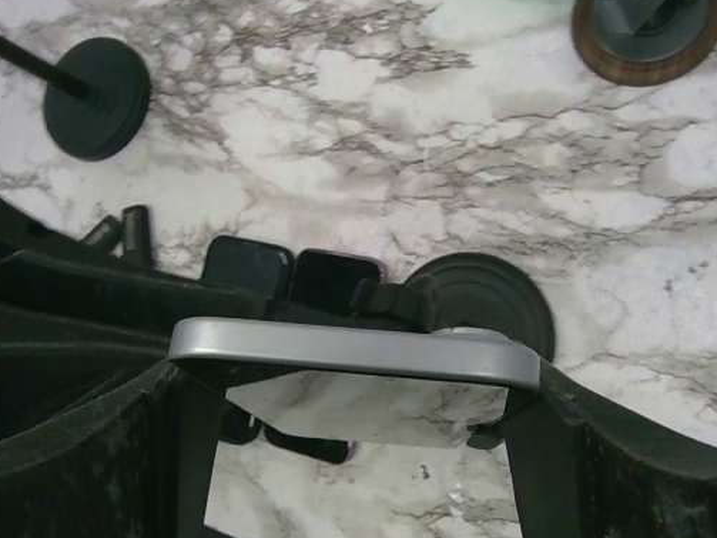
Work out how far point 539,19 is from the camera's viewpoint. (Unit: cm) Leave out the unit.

38.7

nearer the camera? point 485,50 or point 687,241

point 687,241

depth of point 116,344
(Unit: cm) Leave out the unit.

15.9

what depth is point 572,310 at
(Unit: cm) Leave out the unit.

35.2

